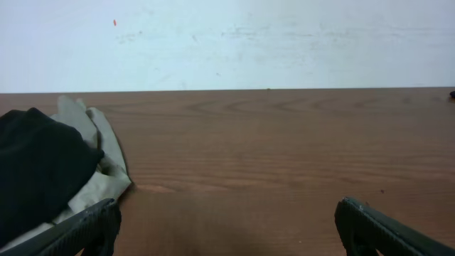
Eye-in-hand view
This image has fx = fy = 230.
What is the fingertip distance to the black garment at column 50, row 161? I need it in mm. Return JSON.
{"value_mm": 249}
